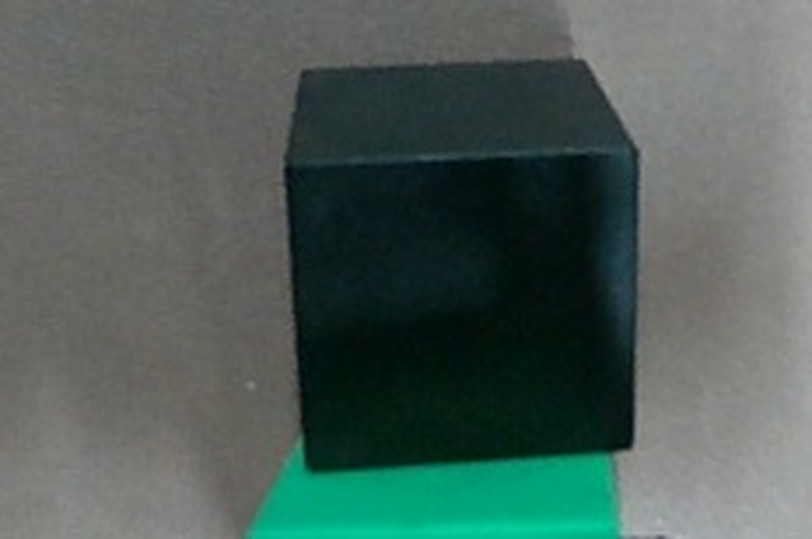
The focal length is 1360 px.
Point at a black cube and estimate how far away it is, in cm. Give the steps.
Position in the image: (460, 197)
Endpoints: (292, 272), (634, 252)
Apparent span = √((634 − 292)² + (272 − 252)²) = 343 px
Actual span ≈ 3.2 cm
Distance from the camera = focal length × actual span ÷ apparent span = 1360 × 3.2 ÷ 343 = 12.7 cm
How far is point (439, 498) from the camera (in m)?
0.13
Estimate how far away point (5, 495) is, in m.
0.17
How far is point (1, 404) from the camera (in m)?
0.17
